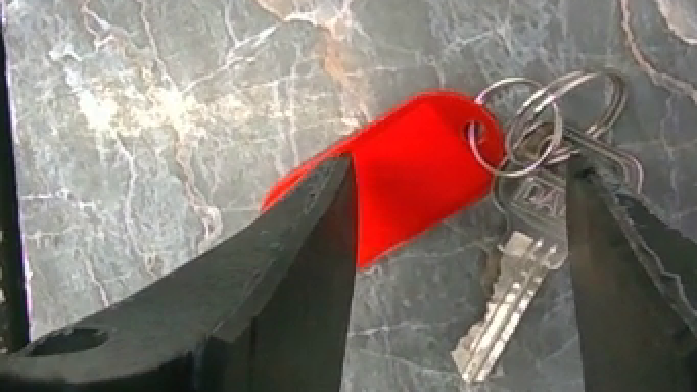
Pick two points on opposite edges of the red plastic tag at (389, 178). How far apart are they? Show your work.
True size ~ 2.1 cm
Endpoints: (360, 131), (422, 232)
Size in pixels = sqrt((422 - 360)**2 + (232 - 131)**2) = 119 px
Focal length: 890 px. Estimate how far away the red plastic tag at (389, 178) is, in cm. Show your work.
Depth = focal length * true size / size in pixels = 890 * 2.1 / 119 = 15.7 cm
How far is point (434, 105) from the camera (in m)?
0.15
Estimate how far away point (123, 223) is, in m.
0.17
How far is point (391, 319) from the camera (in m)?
0.17
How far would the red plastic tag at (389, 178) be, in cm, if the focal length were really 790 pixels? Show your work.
Depth = focal length * true size / size in pixels = 790 * 2.1 / 119 = 13.9 cm
